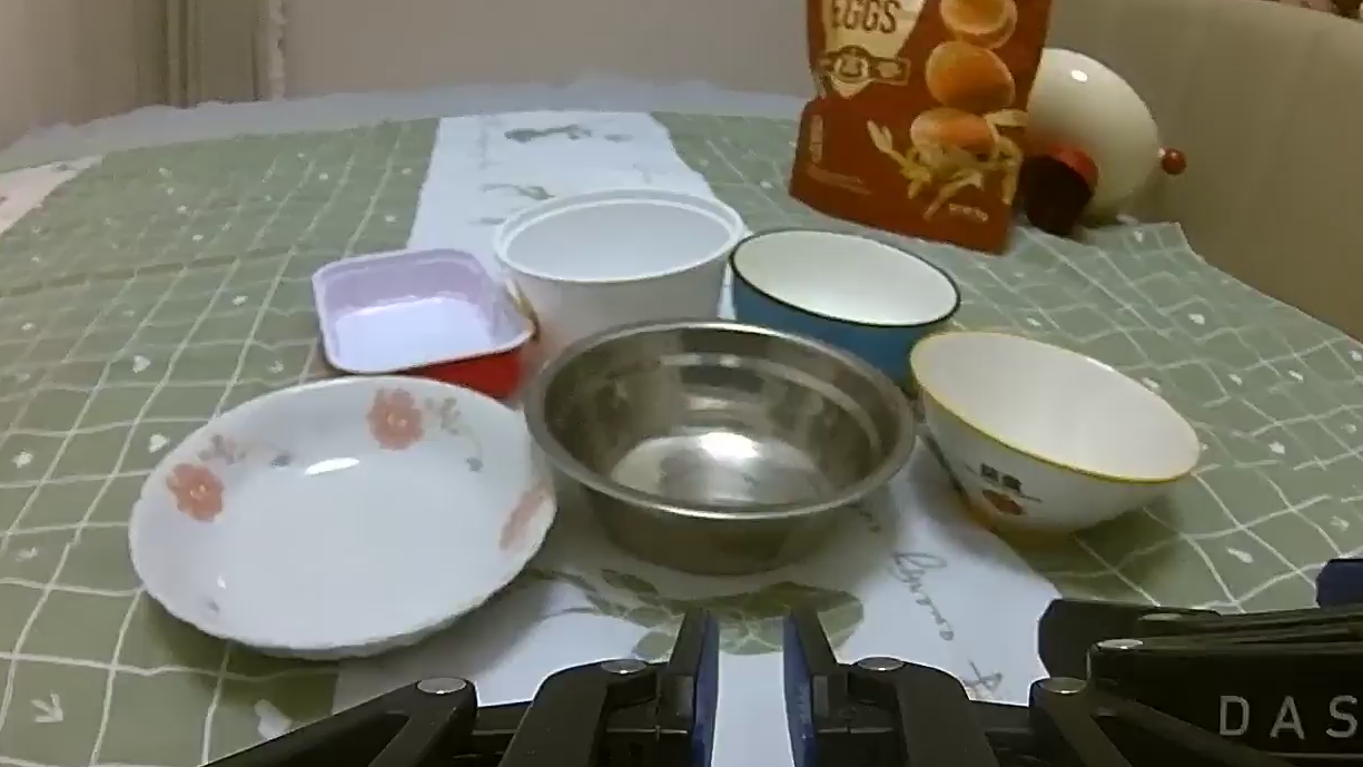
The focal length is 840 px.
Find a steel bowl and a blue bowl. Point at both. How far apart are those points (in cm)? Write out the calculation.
Steel bowl: at (720, 448), depth ≈ 41.0 cm
Blue bowl: at (862, 296), depth ≈ 53.2 cm
Offset in the image plane ≈ 13.0 cm
Depth offset = 53.2 - 41.0 = 12.2 cm
Distance = sqrt(offset in the image plane^2 + depth offset^2) = sqrt(13.0^2 + 12.2^2) = 17.8 cm
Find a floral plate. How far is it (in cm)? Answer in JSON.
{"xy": [337, 518], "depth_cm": 34.0}
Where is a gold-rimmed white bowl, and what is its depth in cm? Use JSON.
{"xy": [998, 402], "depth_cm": 42.7}
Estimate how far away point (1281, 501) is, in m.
0.416
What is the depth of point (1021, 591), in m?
0.343
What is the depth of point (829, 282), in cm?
53.5
